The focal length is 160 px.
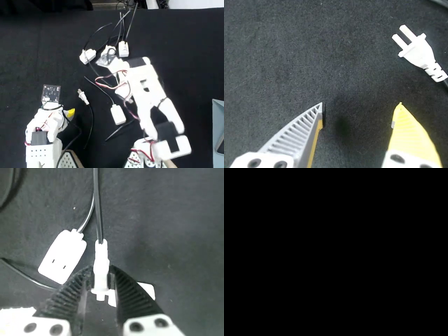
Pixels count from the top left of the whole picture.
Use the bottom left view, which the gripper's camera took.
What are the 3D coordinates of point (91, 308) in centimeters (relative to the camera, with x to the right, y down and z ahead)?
(-2.4, 7.7, 20.8)

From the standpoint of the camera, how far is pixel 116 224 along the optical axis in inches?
6.01

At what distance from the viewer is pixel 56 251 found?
15.0 cm

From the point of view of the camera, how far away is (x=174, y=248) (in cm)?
16.3

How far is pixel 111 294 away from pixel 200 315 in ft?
0.411

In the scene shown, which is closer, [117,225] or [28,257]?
[117,225]

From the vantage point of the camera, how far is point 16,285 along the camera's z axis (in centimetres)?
19.4

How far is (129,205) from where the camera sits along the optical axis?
144 mm

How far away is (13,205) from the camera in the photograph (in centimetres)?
14.8

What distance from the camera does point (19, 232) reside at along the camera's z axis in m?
0.160

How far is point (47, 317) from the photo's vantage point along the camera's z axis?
8.0cm

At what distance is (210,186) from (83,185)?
0.353 ft

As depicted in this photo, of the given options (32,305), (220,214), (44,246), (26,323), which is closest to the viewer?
(26,323)

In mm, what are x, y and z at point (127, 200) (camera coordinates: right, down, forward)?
(16, -44, 142)

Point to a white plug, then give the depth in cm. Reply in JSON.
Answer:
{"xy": [101, 262], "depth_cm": 11.9}

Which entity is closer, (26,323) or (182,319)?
(26,323)

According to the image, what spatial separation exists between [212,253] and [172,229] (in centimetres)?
5.2

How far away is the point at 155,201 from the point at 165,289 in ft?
0.343
